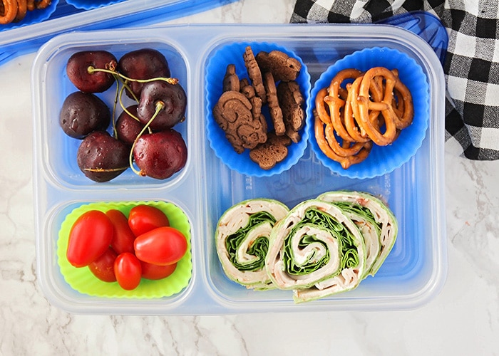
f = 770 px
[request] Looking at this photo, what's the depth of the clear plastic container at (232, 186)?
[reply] about 43.5 centimeters
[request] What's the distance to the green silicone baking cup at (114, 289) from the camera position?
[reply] about 41.8 centimeters
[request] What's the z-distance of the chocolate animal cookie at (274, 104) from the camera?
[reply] about 40.2 centimeters
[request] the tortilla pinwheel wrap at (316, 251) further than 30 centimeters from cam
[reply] yes
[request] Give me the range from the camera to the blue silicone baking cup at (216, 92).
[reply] about 41.7 centimeters
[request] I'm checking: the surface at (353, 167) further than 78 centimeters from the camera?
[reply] no
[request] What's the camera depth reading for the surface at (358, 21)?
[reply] about 41.4 centimeters
